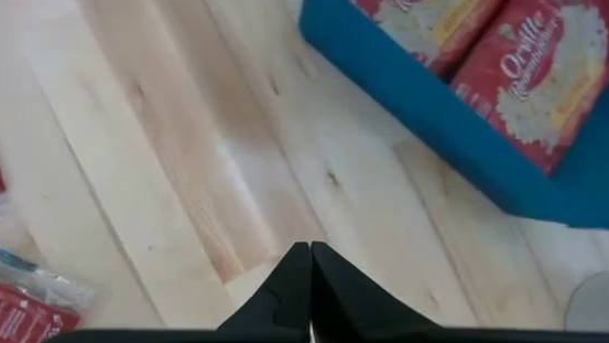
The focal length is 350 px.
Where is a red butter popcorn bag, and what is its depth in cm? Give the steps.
Location: (535, 74)
Endpoints: (493, 23), (598, 96)
Size in pixels = √((598 - 493)² + (96 - 23)²) = 128 px
Real size ≈ 9.8 cm
Depth = focal length · real size / size in pixels = 350 · 9.8 / 128 = 26.8 cm
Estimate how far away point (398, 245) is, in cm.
26.3
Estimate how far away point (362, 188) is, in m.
0.261
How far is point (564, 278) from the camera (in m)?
0.291
